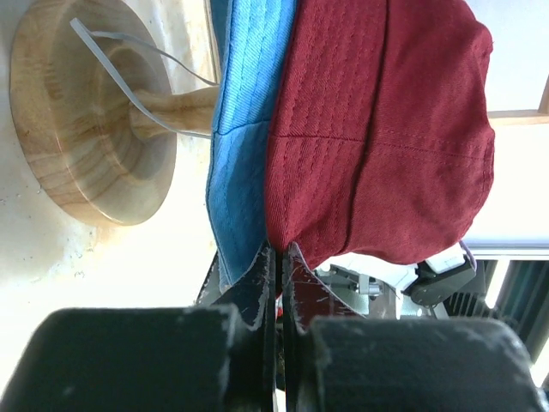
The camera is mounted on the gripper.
Which one is less deep in the scene, the spot at pixel 233,159 or the spot at pixel 110,103?
A: the spot at pixel 110,103
B: the spot at pixel 233,159
B
Which one is less deep in the scene, the spot at pixel 233,64 or the spot at pixel 536,32?
A: the spot at pixel 233,64
B: the spot at pixel 536,32
A
Which one is less deep in the scene, the blue brim located at 244,129 or the spot at pixel 514,151?
A: the spot at pixel 514,151
B: the blue brim located at 244,129
B
